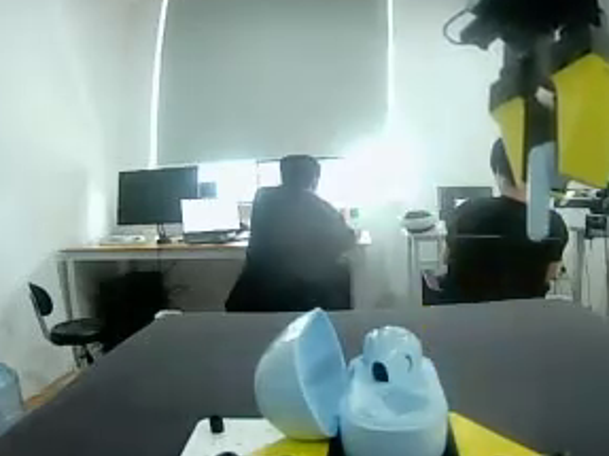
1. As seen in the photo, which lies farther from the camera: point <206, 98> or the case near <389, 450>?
point <206, 98>
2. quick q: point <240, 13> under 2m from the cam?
no
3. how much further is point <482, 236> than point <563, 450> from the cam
1.26m
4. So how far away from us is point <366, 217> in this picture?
2.66m
